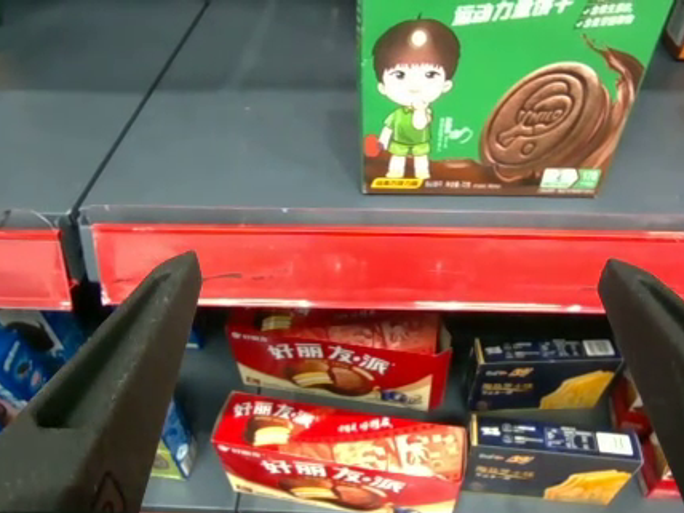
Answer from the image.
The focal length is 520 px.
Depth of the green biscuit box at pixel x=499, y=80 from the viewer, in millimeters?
205 mm
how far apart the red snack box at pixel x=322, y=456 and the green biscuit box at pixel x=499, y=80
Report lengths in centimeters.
37.2 cm
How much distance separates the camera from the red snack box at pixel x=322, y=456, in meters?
0.476 m
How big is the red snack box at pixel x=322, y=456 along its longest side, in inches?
9.1 in
